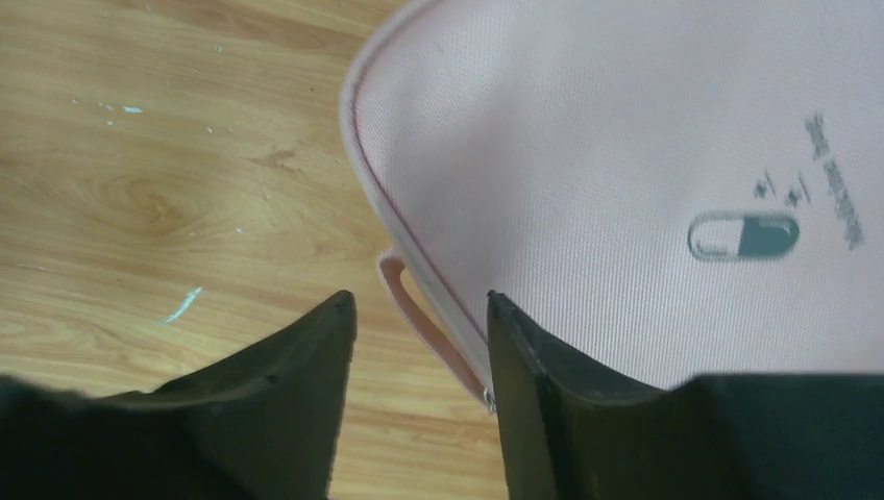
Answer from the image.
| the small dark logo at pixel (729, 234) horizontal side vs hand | right |
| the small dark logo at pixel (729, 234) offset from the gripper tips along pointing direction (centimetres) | 2 |
